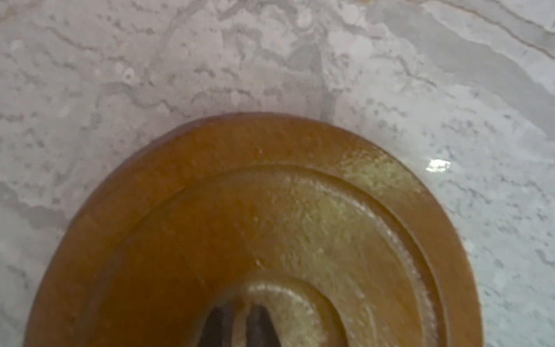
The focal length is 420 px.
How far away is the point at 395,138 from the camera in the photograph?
0.118 metres

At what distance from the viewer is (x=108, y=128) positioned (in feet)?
0.327

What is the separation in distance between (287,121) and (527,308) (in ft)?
0.297

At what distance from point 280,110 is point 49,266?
0.063 m

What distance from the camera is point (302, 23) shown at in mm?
106

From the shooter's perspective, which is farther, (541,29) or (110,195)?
(541,29)

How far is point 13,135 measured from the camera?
0.095 m

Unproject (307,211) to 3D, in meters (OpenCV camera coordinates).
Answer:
(0.006, 0.007, 0.103)

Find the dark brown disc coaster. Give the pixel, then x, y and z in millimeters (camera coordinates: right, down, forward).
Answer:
(359, 226), at (19, 11, 107)

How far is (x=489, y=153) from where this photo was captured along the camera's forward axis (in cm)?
12.5

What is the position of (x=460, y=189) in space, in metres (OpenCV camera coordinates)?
(0.050, 0.003, 0.125)

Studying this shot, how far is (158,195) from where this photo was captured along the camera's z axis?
0.095 m

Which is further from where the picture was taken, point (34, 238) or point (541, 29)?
point (541, 29)

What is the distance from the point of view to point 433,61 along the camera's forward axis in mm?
116

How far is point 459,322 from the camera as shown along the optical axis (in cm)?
11.7

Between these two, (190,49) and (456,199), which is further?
(456,199)

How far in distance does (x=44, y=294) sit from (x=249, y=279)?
0.148 feet

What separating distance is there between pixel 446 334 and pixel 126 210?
83mm
